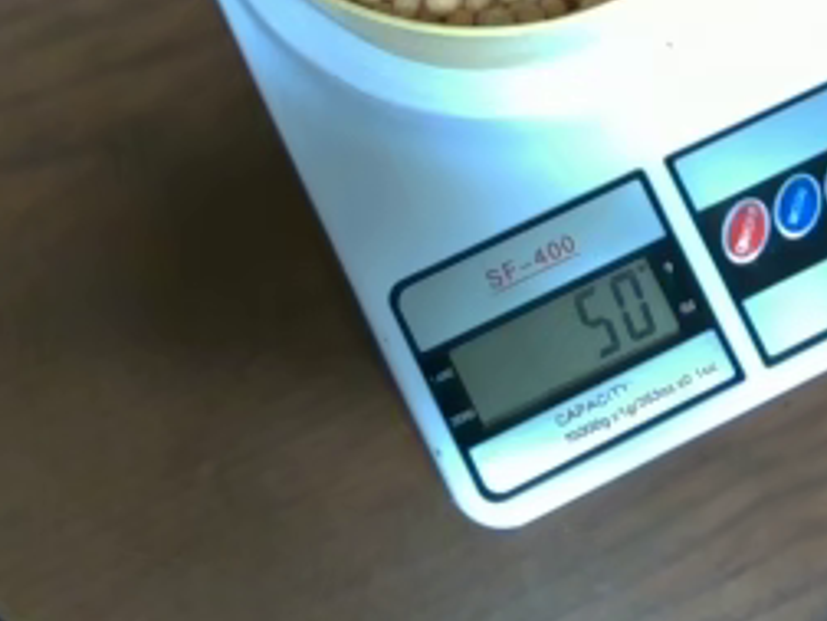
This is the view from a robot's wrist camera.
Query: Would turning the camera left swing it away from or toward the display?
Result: away from
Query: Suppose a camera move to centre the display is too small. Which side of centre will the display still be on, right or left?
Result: right
